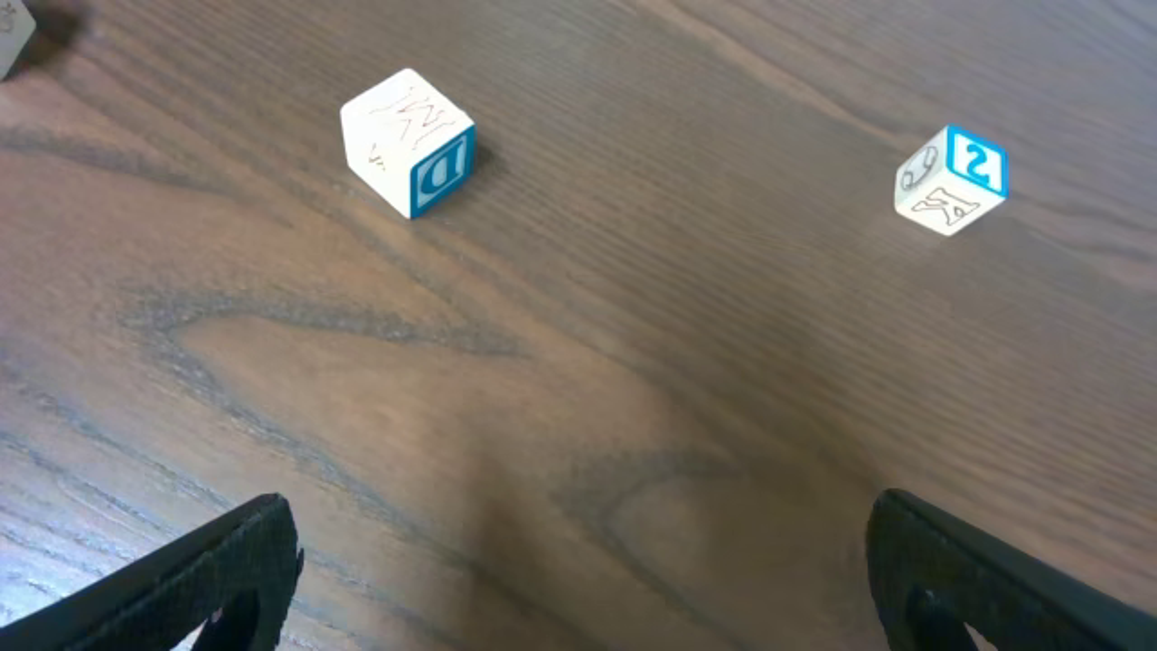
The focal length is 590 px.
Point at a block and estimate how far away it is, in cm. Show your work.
Pixel: (953, 178)
Edge pixels: (923, 149), (980, 214)
Size in the image = sqrt((980 - 923)^2 + (214 - 149)^2) = 86 px
Physical size ≈ 3.7 cm
Depth = focal length * physical size / size in the image = 590 * 3.7 / 86 = 25.4 cm
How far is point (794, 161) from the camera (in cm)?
26.0
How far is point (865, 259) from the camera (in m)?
0.247
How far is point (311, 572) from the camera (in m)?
0.153
